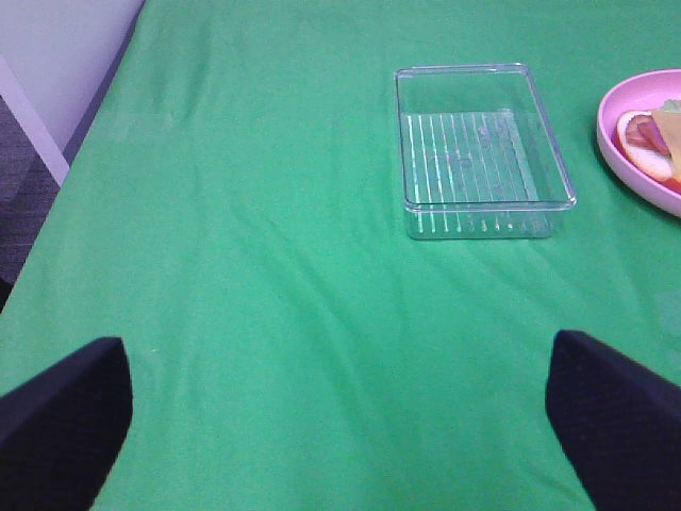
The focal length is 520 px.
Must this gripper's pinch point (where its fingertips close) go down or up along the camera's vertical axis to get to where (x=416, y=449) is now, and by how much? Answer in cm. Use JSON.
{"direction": "down", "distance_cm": 11.0}

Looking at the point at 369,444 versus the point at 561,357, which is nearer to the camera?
the point at 561,357

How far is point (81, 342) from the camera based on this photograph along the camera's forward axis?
1.327 ft

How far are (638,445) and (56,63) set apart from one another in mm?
649

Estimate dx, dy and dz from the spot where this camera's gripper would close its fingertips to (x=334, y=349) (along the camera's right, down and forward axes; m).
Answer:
(-0.003, 0.056, 0.269)

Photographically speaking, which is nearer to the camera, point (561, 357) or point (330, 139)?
point (561, 357)

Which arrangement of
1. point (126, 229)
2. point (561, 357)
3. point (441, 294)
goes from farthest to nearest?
point (126, 229) > point (441, 294) > point (561, 357)

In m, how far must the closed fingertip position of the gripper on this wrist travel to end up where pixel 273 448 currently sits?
0.26

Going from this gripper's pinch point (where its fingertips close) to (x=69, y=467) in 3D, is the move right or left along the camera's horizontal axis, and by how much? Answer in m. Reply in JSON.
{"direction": "left", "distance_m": 0.048}

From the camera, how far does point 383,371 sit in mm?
378

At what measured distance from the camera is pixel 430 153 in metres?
0.52

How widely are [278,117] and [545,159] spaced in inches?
10.85

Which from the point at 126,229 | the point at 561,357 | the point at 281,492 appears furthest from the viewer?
the point at 126,229

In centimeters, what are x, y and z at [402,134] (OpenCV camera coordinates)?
(6.6, -10.0, 53.6)

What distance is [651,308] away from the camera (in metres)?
0.40

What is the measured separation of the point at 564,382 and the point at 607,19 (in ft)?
2.28

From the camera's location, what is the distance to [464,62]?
24.49 inches

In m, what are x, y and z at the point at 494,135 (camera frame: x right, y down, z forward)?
(0.158, -0.098, 0.535)

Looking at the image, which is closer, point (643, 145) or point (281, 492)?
point (281, 492)

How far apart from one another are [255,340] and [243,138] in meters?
0.24

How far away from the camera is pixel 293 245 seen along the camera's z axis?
1.495 ft

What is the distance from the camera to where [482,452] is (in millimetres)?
340

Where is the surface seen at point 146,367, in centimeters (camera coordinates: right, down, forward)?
(-14.1, 10.0, 38.9)

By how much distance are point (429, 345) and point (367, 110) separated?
0.937 feet

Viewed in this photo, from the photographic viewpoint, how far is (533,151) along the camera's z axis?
1.660ft

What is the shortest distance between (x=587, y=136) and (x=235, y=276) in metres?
0.37

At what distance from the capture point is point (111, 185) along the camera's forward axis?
51.4cm
